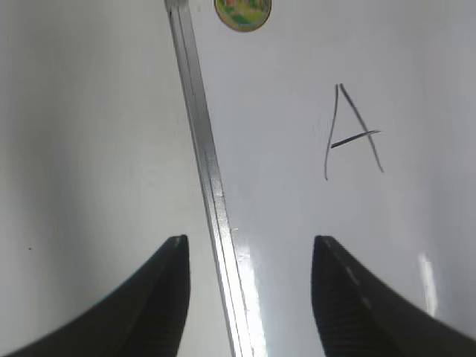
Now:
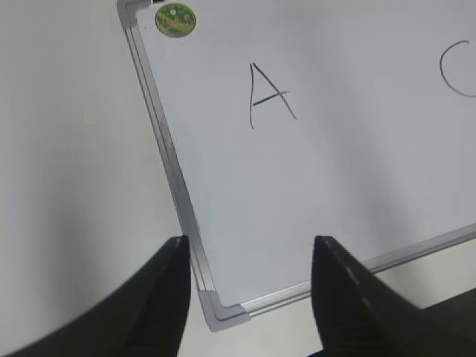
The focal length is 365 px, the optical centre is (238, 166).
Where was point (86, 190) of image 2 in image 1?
hidden
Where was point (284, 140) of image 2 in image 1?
hidden
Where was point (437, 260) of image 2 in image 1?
out of view
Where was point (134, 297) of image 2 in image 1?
on the gripper
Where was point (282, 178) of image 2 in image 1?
hidden
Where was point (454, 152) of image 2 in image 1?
out of view
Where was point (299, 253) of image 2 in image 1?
out of view
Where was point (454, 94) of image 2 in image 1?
out of view
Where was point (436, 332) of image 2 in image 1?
on the gripper
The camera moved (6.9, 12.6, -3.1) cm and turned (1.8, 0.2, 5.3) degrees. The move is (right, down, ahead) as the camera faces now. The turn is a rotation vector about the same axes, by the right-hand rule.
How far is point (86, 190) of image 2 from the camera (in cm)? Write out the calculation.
Same point in image 1: hidden, so can't triangulate
Depth ~ 38.6 cm
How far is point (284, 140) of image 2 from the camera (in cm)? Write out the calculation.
Same point in image 1: hidden, so can't triangulate
Depth ~ 41.0 cm
